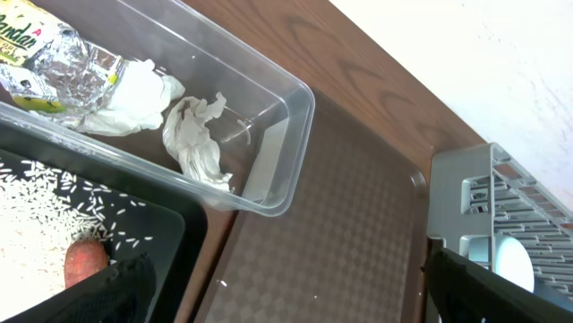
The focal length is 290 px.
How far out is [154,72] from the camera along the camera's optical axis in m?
0.281

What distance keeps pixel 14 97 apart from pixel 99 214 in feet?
0.351

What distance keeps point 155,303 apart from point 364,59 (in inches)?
18.08

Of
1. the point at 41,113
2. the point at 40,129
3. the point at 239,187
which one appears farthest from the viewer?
the point at 239,187

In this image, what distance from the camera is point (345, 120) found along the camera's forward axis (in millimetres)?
429

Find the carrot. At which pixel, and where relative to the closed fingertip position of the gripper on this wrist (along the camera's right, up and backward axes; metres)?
(85,260), offset (-0.149, -0.039, -0.117)

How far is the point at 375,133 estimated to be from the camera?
1.480ft

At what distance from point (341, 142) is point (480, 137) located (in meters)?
0.443

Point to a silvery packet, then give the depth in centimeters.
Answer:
(54, 58), 23.1 centimeters

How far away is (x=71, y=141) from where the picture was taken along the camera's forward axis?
170mm

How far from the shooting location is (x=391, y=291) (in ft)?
1.341

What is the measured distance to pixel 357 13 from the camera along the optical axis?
0.489 m

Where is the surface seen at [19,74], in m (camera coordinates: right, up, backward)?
(-0.174, 0.057, -0.185)

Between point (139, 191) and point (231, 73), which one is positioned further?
point (231, 73)

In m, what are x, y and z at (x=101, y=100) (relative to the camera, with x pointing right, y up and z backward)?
(-0.153, 0.050, -0.236)

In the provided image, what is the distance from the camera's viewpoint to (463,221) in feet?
1.446

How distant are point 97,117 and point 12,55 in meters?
0.075

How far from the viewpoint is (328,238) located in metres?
0.371

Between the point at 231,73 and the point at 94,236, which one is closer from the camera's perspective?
the point at 94,236
